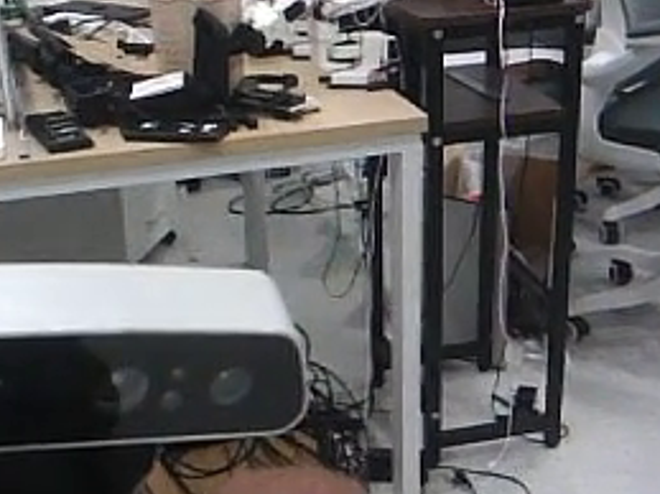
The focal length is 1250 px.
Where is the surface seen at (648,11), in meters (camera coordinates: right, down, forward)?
(0.591, -0.436, 2.386)

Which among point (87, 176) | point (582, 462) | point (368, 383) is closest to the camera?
point (87, 176)

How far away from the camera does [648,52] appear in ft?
7.819

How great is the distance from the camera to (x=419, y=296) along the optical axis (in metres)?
1.996

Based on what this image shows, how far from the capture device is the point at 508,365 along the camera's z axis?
2.572 m

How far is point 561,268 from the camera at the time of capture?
2.360 meters

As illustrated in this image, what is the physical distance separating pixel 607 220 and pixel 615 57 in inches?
32.28

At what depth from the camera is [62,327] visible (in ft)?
0.664

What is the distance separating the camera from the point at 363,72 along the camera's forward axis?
198.3cm

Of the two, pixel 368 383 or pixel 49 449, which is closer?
pixel 49 449

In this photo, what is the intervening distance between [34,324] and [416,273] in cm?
176.8

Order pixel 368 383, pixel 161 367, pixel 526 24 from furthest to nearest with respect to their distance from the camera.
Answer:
pixel 368 383
pixel 526 24
pixel 161 367

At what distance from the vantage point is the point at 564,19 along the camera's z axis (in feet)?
6.727

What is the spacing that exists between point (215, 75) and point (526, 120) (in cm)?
54.6

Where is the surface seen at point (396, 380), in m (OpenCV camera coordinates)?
(0.109, 0.220, 2.046)

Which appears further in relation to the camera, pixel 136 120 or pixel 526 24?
pixel 526 24

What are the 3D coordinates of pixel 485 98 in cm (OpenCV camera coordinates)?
(26.3, -25.1, 214.5)

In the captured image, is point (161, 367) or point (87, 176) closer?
point (161, 367)

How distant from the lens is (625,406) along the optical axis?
7.987 ft

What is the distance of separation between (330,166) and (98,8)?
116.1 centimetres

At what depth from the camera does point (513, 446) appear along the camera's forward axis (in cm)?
231.0

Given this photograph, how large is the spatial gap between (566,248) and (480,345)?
0.335 meters

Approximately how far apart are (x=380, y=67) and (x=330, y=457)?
2.125 feet
